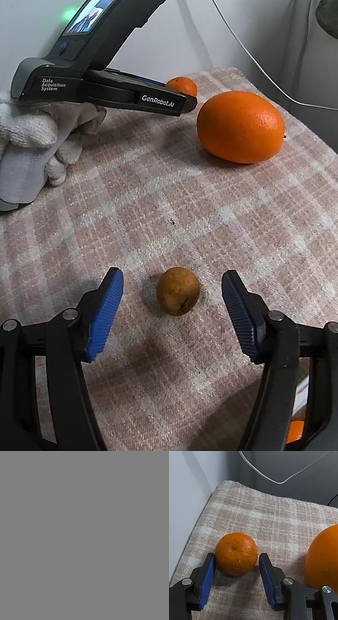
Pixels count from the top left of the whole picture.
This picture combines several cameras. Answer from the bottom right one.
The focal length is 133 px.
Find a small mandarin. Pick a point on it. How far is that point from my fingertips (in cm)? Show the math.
Where the fingertips would meet: at (237, 556), depth ≈ 13.1 cm
Small mandarin: at (236, 554), depth ≈ 10.5 cm
Ahead = object depth − fingertip depth = 10.5 − 13.1 = -2.6 cm
Right of the fingertips ≈ -0.1 cm
Down from the fingertips ≈ -0.9 cm
Total distance = √(ahead² + right² + down²) = √((-2.6)² + (-0.1)² + (-0.9)²) = 2.8 cm
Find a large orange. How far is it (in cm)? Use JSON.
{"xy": [336, 558], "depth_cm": 7.7}
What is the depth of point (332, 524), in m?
0.16
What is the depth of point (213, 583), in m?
0.11
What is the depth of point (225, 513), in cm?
16.2
